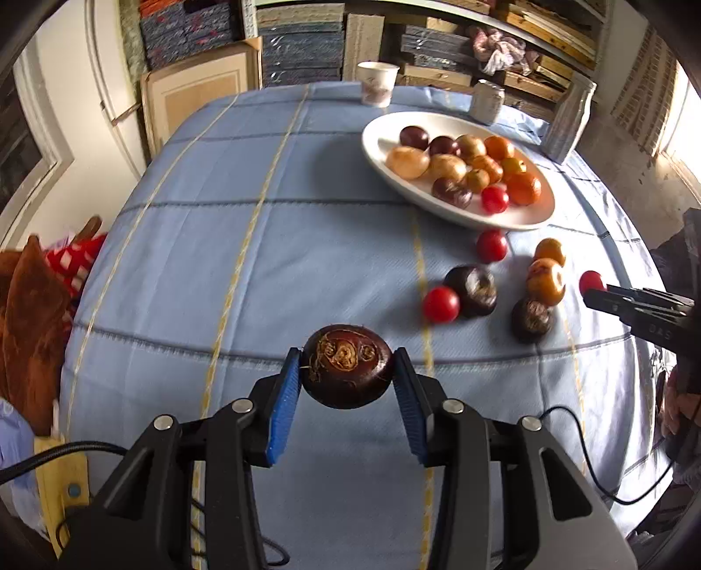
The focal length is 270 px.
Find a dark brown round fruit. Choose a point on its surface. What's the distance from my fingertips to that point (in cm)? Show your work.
Where the fingertips would meet: at (346, 359), depth ≈ 13.1 cm
Dark brown round fruit: at (347, 373), depth ≈ 10.6 cm
Forward = object depth − fingertip depth = 10.6 − 13.1 = -2.5 cm
Right of the fingertips ≈ 0.1 cm
Down from the fingertips ≈ -0.1 cm
Total distance = √(forward² + right² + down²) = √((-2.5)² + 0.1² + (-0.1)²) = 2.5 cm
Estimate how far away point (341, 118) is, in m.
0.383
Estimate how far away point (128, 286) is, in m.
0.203
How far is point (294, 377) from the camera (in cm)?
10.4
